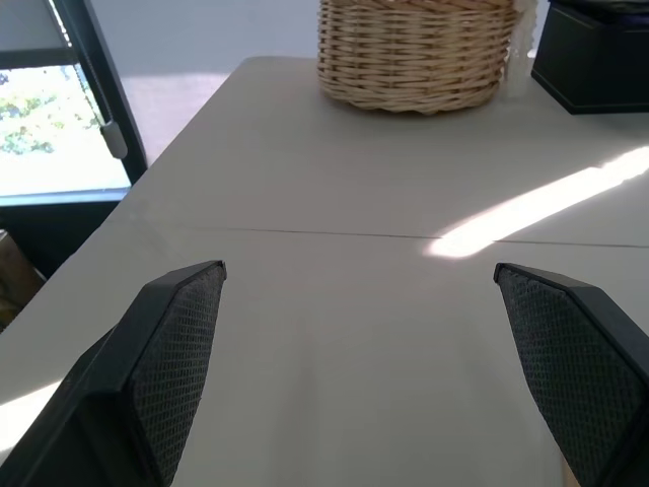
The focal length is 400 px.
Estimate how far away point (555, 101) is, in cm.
41.6
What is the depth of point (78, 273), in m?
0.26
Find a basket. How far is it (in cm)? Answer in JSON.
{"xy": [427, 56], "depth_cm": 35.2}
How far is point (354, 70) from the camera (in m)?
0.38
